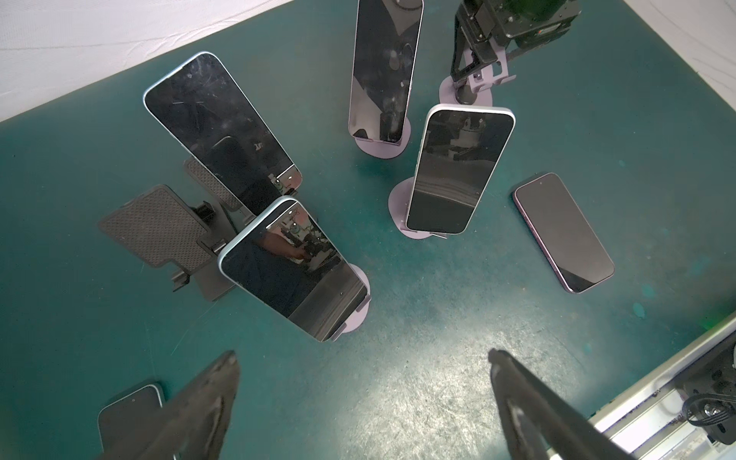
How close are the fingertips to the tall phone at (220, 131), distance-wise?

Approximately 0.238 meters.

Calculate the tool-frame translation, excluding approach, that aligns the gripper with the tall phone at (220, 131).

Left 0.131 meters, up 0.049 meters.

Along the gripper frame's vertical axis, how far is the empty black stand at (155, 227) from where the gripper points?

Down 0.032 meters.

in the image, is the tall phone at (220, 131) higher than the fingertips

Yes.

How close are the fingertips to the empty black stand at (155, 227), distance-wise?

Approximately 0.265 meters.

